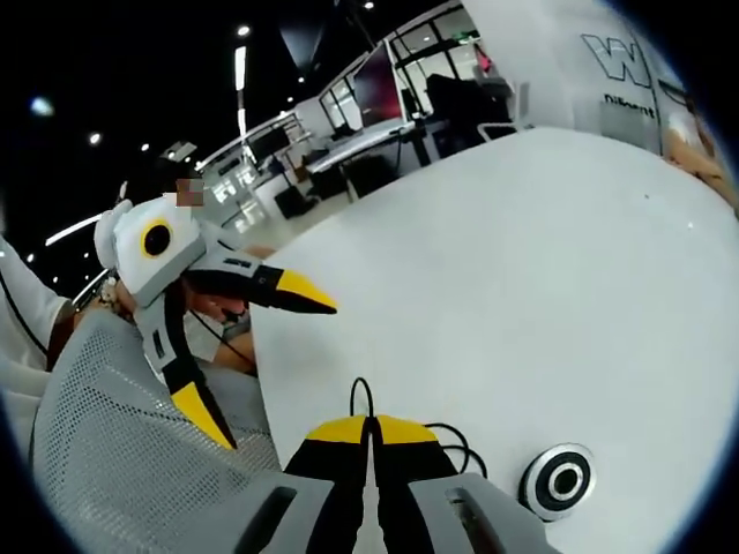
### Order the spot at pixel (460, 136) and the spot at pixel (268, 269) by distance to the camera: which is closest? Tell me briefly.
The nearer one is the spot at pixel (268, 269).

### depth check: the spot at pixel (285, 166) vs the spot at pixel (409, 263), which is farther
Tell me briefly.
The spot at pixel (285, 166), I'd say.

### Tell me how far it is between the spot at pixel (268, 269) and the spot at pixel (277, 141). Tell me briefly.
Straight line: 362.8 centimetres.

### Camera distance of the spot at pixel (305, 239)? Tell me briefly.
Maybe 43.4 centimetres.

### Please report the distance between the lens and the spot at pixel (277, 141). Tell me briefly.
279.9 centimetres.

### distance camera the spot at pixel (456, 173)
Tell me briefly.
Around 42.8 centimetres.

